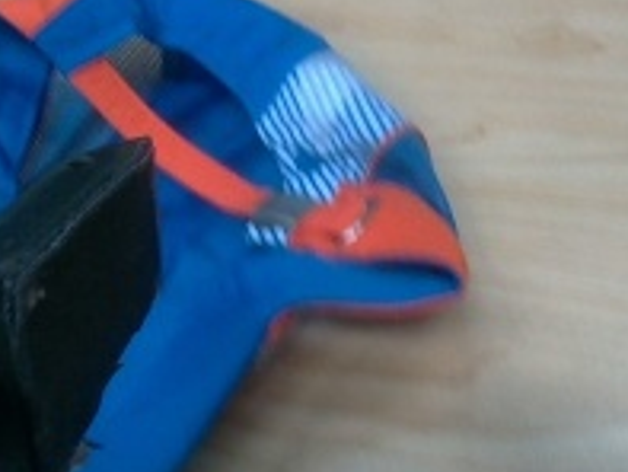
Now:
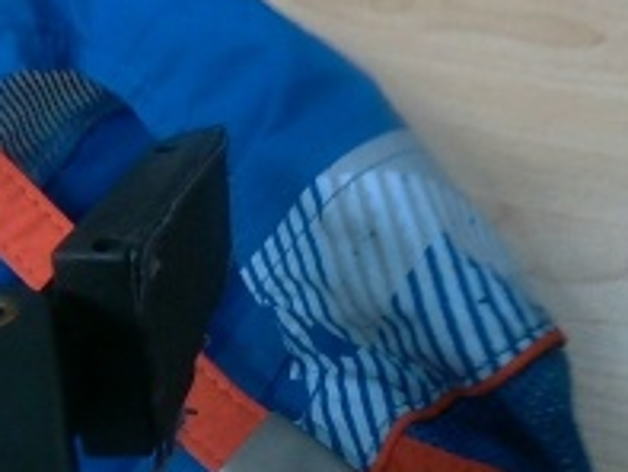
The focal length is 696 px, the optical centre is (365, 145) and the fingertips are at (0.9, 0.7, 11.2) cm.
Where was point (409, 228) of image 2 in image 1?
[342, 84]
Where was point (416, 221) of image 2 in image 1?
[345, 81]
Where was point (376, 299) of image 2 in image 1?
[329, 118]
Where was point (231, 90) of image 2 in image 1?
[243, 44]
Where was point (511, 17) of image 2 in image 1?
[402, 32]
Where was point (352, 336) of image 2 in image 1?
[316, 146]
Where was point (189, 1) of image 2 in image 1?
[222, 3]
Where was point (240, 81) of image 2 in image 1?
[250, 35]
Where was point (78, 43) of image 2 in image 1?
[161, 26]
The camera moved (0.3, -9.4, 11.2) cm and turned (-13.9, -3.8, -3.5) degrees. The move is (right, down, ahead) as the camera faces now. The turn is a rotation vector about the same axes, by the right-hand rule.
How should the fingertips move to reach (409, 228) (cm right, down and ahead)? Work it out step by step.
Same point in image 1: (342, 84)
Lens distortion: small
With the camera's turn undone = (342, 84) rotated by (13.9, 3.8, 3.5) degrees = (398, -93)
Shift in y = -93 - 228 = -321 px
Pixels from centre = -93 - 145 = -238 px
Depth = (focal length · move down - pixels from centre · move ahead) / shift = (696 · (-9.4) - (-238) · 11.2) / (-321) = (-6542.4 - (-2665.6)) / (-321) = -3876.8 / (-321) = 12.1 cm
Right of the camera = (x - centre x) · depth / focal length = (409 - 365) · 12.1 / 696 = 0.8 cm
Down from the camera = (y - centre y) · depth / focal length = (228 - 145) · 12.1 / 696 = 1.4 cm
Offset = (right, down, depth) - fingertips = (0.8, 1.4, 12.1) - (0.9, 0.7, 11.2) = (-0.1, 0.7, 0.9) cm
Between the fingers? maybe
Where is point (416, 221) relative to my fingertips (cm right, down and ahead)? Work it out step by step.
Same point in image 1: (345, 81)
Lens distortion: small
With the camera's turn undone = (345, 81) rotated by (13.9, 3.8, 3.5) degrees = (401, -97)
Shift in y = -97 - 221 = -318 px
Pixels from centre = -97 - 145 = -242 px
Depth = (focal length · move down - pixels from centre · move ahead) / shift = (696 · (-9.4) - (-242) · 11.2) / (-318) = (-6542.4 - (-2710.4)) / (-318) = -3832 / (-318) = 12.1 cm
Right of the camera = (x - centre x) · depth / focal length = (416 - 365) · 12.1 / 696 = 0.9 cm
Down from the camera = (y - centre y) · depth / focal length = (221 - 145) · 12.1 / 696 = 1.3 cm
Offset = (right, down, depth) - fingertips = (0.9, 1.3, 12.1) - (0.9, 0.7, 11.2) = (0.0, 0.6, 0.9) cm
Between the fingers? maybe
